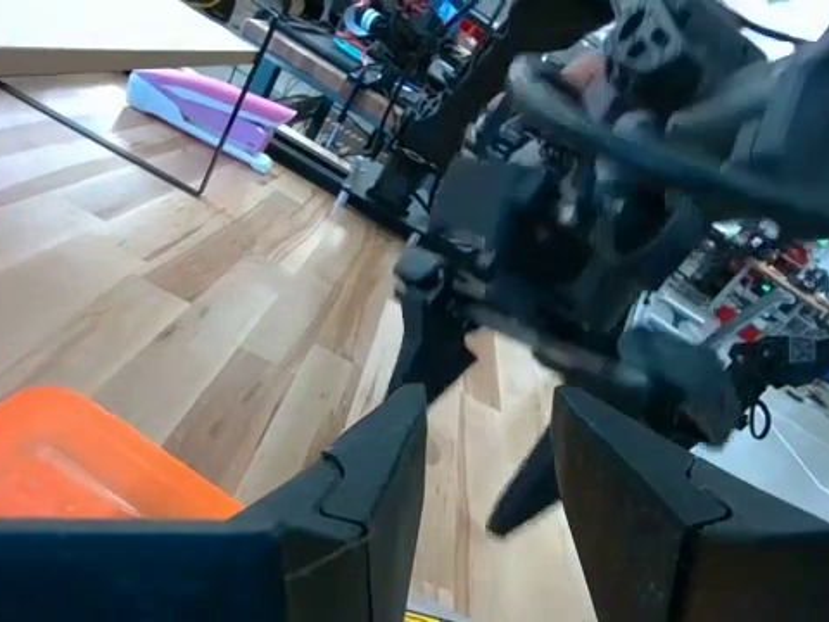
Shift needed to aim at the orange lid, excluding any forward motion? left 17.6cm, down 7.9cm
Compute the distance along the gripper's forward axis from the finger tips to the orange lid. 9.8cm
